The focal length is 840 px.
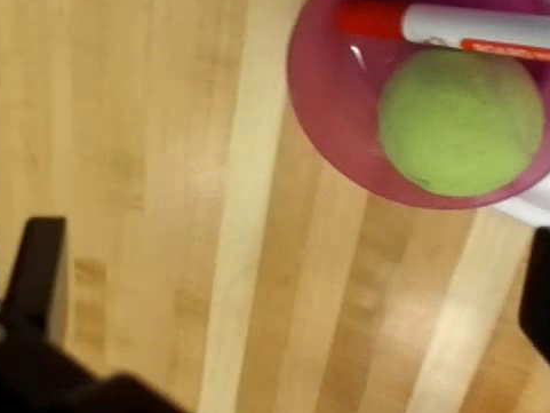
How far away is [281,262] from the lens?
50.0 cm

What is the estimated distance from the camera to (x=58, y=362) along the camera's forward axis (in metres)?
0.105

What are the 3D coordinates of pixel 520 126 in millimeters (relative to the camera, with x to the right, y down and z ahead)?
(97, -33, 353)

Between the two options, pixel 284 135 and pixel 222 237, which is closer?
pixel 284 135

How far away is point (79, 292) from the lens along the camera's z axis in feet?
1.911

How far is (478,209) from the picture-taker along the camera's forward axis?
0.434 m

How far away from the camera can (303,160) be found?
1.486ft

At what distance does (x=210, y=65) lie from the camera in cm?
44.1

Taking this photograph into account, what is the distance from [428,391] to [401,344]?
3.6cm

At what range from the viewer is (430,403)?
1.701 feet

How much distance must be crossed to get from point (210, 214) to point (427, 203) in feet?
0.453

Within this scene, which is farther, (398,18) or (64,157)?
(64,157)

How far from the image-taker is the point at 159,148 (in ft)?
1.588

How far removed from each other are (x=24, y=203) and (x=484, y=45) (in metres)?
0.336

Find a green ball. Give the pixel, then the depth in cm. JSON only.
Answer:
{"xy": [459, 121], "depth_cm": 35.3}

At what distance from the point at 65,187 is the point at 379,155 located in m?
0.221

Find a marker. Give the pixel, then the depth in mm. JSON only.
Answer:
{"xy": [508, 34], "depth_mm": 328}

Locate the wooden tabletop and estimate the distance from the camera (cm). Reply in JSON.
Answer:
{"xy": [125, 94], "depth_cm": 47.2}

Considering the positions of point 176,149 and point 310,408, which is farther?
point 310,408

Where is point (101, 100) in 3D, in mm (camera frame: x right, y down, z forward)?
(-102, -62, 481)

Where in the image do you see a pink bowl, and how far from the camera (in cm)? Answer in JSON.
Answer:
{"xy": [331, 87], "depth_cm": 40.6}
